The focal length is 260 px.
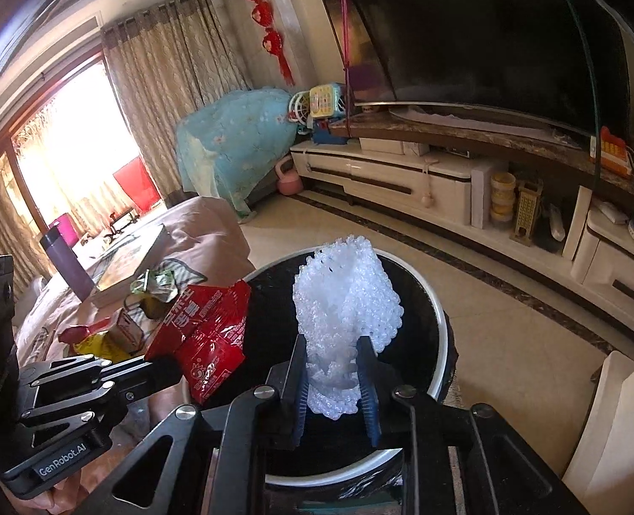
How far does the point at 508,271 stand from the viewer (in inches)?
27.63

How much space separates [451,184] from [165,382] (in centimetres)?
85.7

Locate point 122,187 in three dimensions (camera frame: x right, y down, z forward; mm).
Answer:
(-2338, -888, 2420)

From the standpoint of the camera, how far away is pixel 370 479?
9.8cm

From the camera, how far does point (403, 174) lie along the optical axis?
884 mm

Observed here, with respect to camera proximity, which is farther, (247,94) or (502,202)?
(247,94)

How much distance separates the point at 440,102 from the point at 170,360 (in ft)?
3.46

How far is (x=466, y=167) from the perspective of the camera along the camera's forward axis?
2.312ft

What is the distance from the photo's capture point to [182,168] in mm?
1792

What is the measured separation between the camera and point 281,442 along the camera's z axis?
0.197ft

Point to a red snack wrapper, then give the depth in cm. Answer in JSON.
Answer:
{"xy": [205, 332], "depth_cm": 16.7}

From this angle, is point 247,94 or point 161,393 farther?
point 247,94

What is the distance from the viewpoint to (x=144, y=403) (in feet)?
0.56

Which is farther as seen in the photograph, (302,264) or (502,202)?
(502,202)

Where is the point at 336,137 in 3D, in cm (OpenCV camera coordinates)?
(8.7, -58.8, 118.3)

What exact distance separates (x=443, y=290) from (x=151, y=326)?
0.76m

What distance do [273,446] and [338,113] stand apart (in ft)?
4.35

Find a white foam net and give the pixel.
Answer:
(345, 298)

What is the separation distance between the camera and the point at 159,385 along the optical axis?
0.12m
